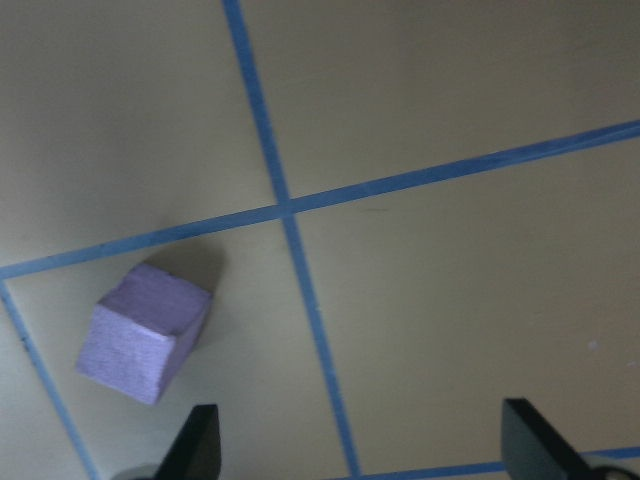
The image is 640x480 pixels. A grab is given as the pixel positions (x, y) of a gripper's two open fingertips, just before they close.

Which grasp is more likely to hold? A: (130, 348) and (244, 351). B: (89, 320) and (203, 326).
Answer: B

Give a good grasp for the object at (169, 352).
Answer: [[86, 302], [210, 349]]

